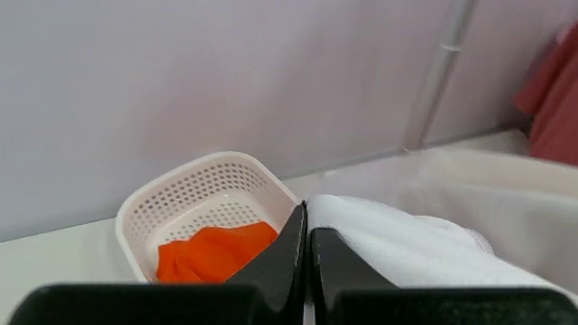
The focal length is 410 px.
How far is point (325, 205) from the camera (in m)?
0.15
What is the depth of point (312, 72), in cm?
64.0
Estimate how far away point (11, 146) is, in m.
0.56
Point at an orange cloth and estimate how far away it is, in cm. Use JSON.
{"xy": [208, 257], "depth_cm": 56.8}
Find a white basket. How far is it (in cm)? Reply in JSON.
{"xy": [222, 190], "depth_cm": 72.3}
